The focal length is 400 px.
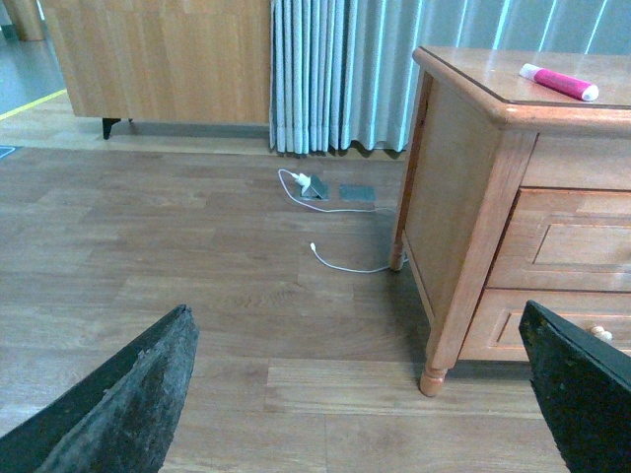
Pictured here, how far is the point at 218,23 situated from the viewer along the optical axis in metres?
1.437

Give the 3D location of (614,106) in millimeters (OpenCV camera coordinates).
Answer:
(303, -137, 395)

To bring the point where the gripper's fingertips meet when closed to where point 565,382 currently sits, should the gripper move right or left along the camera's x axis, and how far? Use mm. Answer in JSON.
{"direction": "right", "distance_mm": 42}

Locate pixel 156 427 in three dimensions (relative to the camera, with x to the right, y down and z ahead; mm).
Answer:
(-34, 39, 83)

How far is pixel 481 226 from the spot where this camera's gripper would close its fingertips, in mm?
423

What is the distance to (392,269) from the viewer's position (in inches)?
39.75

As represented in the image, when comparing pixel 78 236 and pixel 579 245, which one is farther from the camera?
pixel 78 236

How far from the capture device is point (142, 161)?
152.0 centimetres

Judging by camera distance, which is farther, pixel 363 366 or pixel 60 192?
pixel 60 192

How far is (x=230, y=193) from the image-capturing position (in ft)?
4.345

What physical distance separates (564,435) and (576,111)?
407 millimetres

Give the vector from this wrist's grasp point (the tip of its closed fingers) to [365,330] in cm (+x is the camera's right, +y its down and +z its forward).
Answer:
(9.6, 16.9, 73.2)

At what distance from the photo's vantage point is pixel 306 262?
1027mm

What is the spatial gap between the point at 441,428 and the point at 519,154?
46.2cm

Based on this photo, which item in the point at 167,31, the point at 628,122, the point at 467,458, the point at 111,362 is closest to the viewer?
the point at 111,362

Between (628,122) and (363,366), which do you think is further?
(363,366)

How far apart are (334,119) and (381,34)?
0.345 metres

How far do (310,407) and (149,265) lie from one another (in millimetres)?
565

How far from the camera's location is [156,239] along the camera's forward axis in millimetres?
1081

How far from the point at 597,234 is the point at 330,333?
0.507m

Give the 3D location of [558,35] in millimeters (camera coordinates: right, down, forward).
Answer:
(817, -693, 1309)

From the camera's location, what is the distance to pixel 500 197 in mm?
454

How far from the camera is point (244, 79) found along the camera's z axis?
5.112 ft

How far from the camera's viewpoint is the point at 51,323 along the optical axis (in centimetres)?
82.1

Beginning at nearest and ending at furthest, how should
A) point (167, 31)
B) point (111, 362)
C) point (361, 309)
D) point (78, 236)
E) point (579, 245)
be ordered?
point (111, 362), point (579, 245), point (361, 309), point (78, 236), point (167, 31)

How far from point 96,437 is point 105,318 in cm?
88.7

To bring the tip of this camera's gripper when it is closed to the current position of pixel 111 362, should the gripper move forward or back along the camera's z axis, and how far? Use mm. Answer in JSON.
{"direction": "back", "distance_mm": 26}
